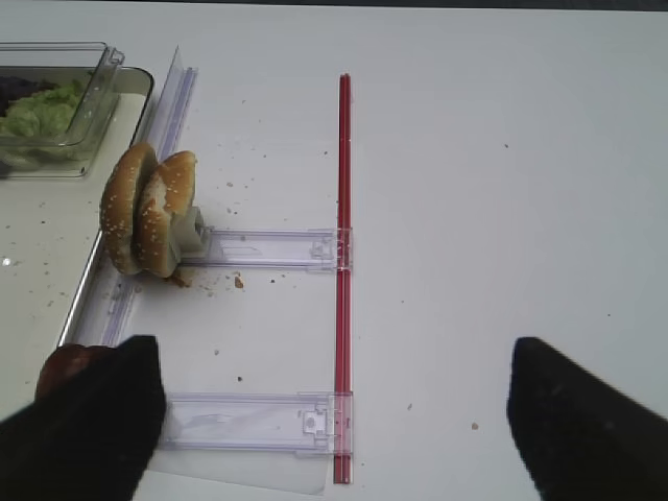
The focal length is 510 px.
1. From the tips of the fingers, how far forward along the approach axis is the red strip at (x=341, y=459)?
About 14.4 cm along the axis.
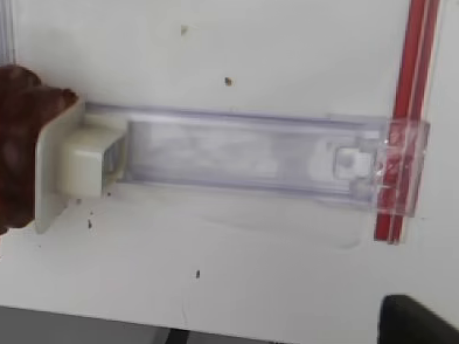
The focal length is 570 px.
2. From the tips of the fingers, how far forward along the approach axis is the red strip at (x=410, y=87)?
About 11.6 cm along the axis.
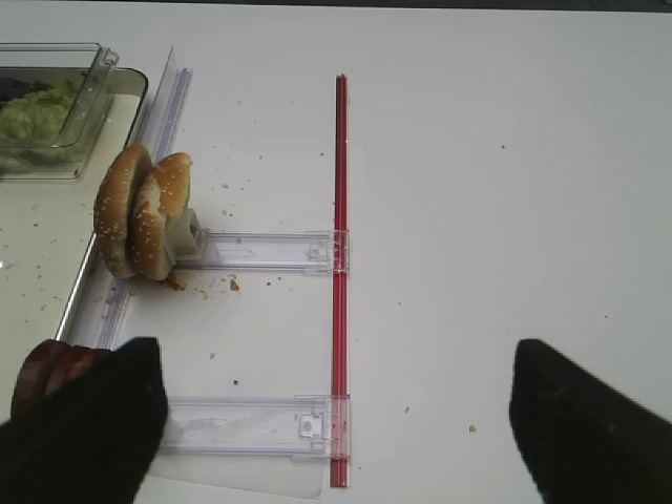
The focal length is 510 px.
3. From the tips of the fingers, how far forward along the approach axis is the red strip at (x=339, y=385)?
About 18.5 cm along the axis.
